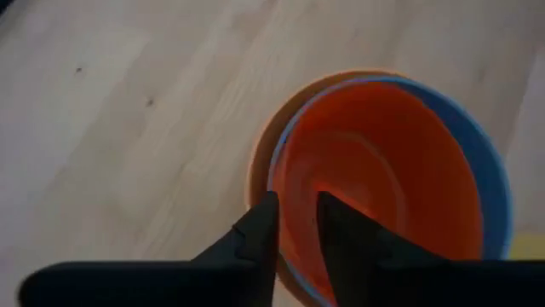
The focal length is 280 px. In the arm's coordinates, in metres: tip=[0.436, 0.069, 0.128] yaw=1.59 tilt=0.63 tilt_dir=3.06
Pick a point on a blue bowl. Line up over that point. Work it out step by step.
Blue bowl: pixel (489, 162)
Going straight down, the gripper lands at: (275, 220)
Offset right in the picture: about 0.136 m
Offset up in the picture: about 0.033 m
Picture right, in the arm's axes = (cos(yaw), sin(yaw)) = (cos(1.59), sin(1.59)) = (-0.019, 1.000)
Picture up, in the arm's axes = (-sin(yaw), cos(yaw)) = (-1.000, -0.019)
Move = offset right * picture right + offset up * picture up = 0.136 * (-0.019, 1.000) + 0.033 * (-1.000, -0.019) = (-0.036, 0.135) m
New position = tip + move = (0.436, 0.069) + (-0.036, 0.135) = (0.400, 0.204) m
Length of the move = sqrt((-0.036)^2 + 0.135^2) = 0.140 m
Already lined up (within 0.02 m)? 0.140 >= 0.02, so no
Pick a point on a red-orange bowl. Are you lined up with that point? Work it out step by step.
Red-orange bowl: pixel (374, 162)
Going straight down, the gripper lands at: (275, 220)
Offset right in the picture: about 0.077 m
Offset up in the picture: about 0.044 m
Picture right, in the arm's axes = (cos(yaw), sin(yaw)) = (cos(1.59), sin(1.59)) = (-0.019, 1.000)
Picture up, in the arm's axes = (-sin(yaw), cos(yaw)) = (-1.000, -0.019)
Move = offset right * picture right + offset up * picture up = 0.077 * (-0.019, 1.000) + 0.044 * (-1.000, -0.019) = (-0.045, 0.076) m
New position = tip + move = (0.436, 0.069) + (-0.045, 0.076) = (0.391, 0.145) m
Length of the move = sqrt((-0.045)^2 + 0.076^2) = 0.088 m
Lined up (within 0.02 m)? 0.088 >= 0.02, so no
